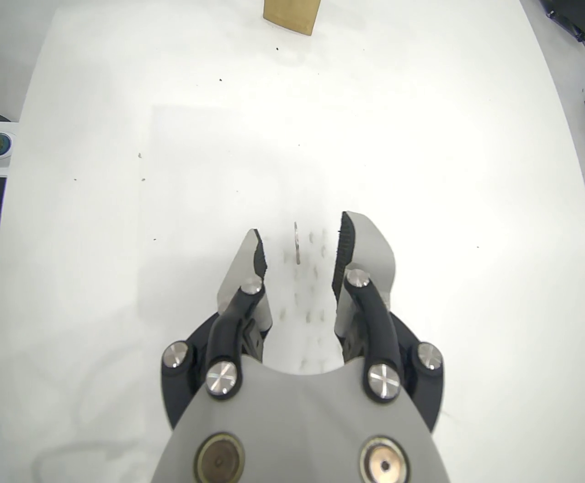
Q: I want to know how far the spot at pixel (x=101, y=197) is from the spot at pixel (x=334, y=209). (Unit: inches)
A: 6.5
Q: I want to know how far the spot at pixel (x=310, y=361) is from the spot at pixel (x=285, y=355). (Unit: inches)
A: 0.7
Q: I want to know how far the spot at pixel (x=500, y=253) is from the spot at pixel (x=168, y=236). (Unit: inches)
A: 11.2
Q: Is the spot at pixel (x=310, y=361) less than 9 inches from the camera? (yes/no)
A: yes
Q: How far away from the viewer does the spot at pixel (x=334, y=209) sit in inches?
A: 6.6
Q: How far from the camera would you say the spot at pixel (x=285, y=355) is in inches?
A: 5.7
